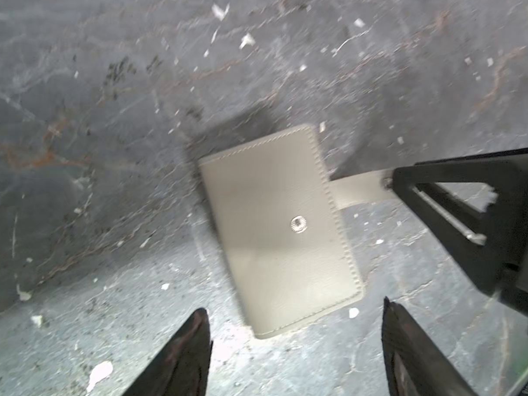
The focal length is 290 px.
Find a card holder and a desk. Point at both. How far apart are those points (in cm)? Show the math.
Card holder: pixel (279, 228), depth: about 16.9 cm
Desk: pixel (64, 93), depth: about 15.3 cm
Offset across the image: about 13.2 cm
Depth offset = 16.9 - 15.3 = 1.6 cm
Straight-line distance = sqrt(offset across the image^2 + depth offset^2) = sqrt(13.2^2 + 1.6^2) = 13.3 cm
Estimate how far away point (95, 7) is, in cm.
16.5
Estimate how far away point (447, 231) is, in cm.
15.5
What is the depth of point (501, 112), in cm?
36.0
